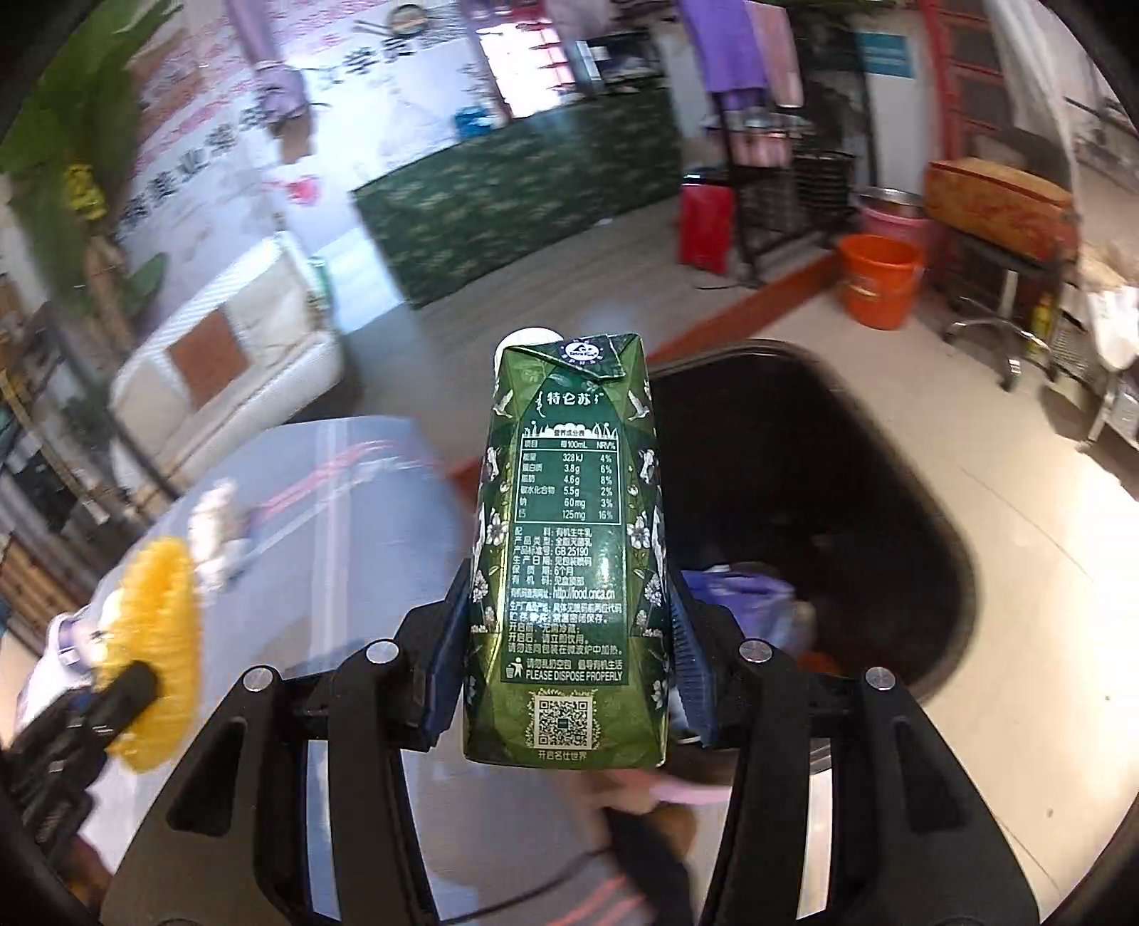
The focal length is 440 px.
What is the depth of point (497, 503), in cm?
10.2
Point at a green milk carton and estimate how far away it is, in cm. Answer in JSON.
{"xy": [570, 542], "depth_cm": 9.5}
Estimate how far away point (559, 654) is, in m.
0.085
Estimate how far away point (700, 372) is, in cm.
35.2
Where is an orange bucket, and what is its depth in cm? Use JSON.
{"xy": [880, 278], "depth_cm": 106.3}
